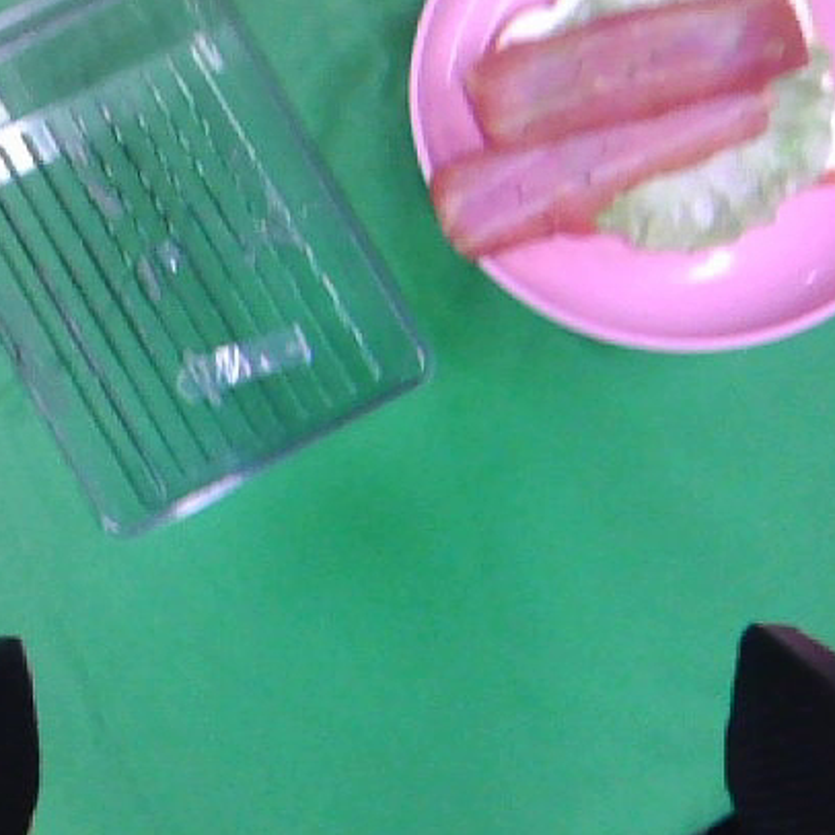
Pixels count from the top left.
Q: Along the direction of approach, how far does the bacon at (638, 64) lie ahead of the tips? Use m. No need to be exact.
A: 0.31
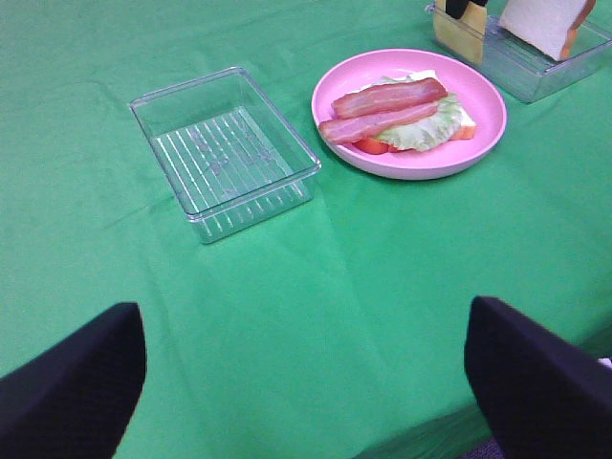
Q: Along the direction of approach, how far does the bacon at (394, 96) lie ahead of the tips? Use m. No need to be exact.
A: 0.43
